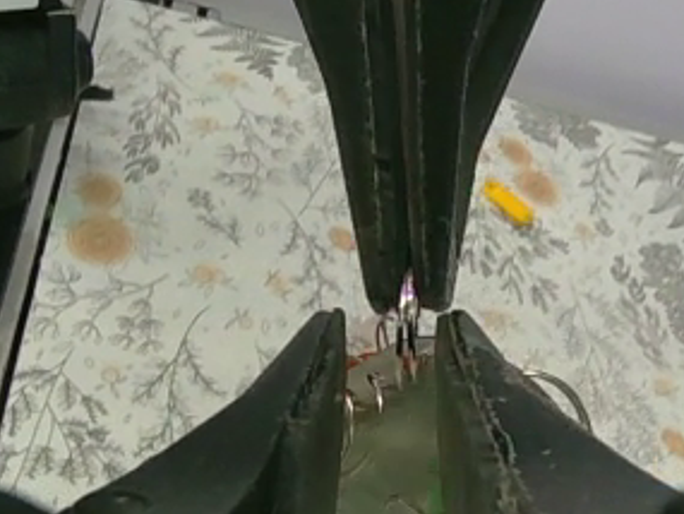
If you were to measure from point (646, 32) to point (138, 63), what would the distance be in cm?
47.3

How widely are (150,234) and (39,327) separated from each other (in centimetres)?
9.8

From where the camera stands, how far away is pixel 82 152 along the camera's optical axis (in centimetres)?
62.2

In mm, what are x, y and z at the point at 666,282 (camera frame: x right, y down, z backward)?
(257, 20, -734)

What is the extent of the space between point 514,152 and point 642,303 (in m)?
0.17

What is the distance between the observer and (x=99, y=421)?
505 mm

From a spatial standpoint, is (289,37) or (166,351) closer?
(166,351)

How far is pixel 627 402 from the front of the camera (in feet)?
2.09

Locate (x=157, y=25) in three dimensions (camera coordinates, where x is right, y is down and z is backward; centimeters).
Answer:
(-14.3, -18.0, -73.1)

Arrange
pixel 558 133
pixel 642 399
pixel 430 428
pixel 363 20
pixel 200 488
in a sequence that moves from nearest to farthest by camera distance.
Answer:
pixel 200 488 < pixel 363 20 < pixel 430 428 < pixel 642 399 < pixel 558 133

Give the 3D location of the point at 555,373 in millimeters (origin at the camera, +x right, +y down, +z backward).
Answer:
(144, 78, -632)

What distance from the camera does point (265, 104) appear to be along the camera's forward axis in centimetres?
71.3

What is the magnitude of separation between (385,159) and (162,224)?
0.48 meters

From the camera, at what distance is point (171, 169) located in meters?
0.64

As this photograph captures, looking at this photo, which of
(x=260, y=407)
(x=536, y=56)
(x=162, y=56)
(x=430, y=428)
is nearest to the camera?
(x=260, y=407)

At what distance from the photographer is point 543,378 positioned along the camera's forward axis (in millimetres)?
621

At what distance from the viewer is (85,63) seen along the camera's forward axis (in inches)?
19.68

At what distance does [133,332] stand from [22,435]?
0.286 ft

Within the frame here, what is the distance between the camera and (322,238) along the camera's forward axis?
64.2 cm

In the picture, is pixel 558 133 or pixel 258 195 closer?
pixel 258 195

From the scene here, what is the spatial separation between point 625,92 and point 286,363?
86.7 cm

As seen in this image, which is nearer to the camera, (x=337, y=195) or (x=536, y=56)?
(x=337, y=195)

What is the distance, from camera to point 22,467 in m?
0.48
